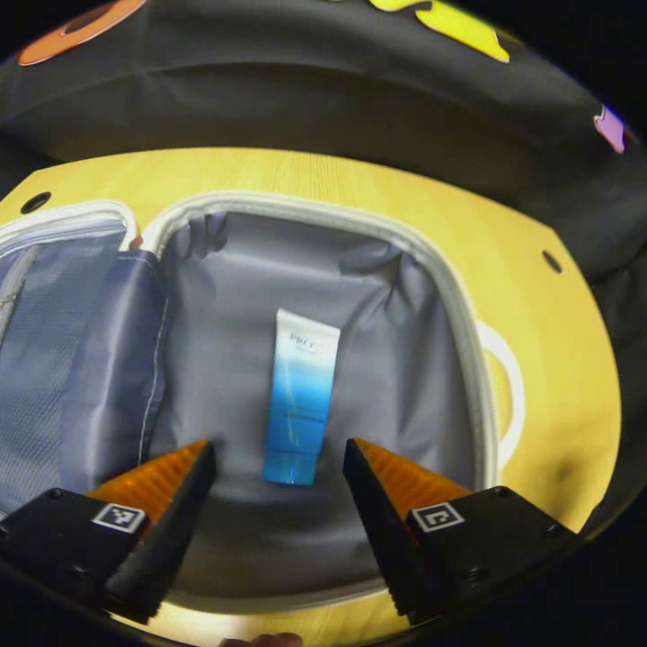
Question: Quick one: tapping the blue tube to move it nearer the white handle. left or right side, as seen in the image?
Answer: left

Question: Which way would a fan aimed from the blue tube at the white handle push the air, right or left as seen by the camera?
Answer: right

